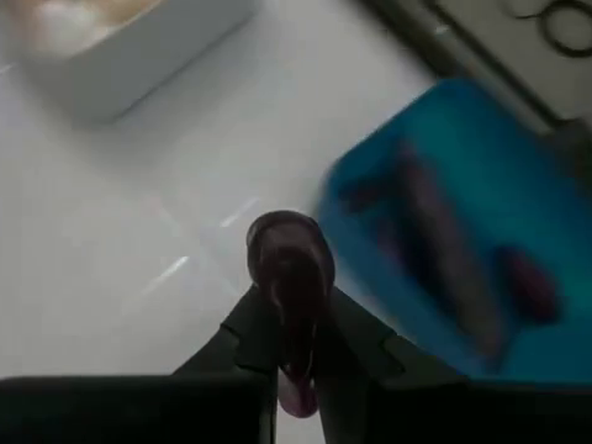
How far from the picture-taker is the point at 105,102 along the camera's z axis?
0.253 m

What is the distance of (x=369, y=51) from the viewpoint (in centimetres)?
32.9

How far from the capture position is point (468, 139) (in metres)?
0.286

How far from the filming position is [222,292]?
25.0cm

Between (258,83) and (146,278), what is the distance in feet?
0.533

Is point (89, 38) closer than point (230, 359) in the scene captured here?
No

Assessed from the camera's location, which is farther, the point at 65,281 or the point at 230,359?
the point at 65,281

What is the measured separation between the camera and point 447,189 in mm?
294

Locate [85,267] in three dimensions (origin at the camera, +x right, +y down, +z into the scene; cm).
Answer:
(-12.9, 2.8, 23.4)

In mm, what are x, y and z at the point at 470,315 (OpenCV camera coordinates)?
(111, 59, 265)

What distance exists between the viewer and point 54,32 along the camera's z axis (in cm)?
21.1

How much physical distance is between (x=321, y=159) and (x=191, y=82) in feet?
0.359

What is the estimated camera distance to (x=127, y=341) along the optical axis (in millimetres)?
229

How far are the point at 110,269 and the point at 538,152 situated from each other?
28.0 cm

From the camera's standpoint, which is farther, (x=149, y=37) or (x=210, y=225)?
(x=210, y=225)

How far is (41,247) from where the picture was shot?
0.230 meters

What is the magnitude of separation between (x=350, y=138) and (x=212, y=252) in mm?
133

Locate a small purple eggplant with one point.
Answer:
(289,267)
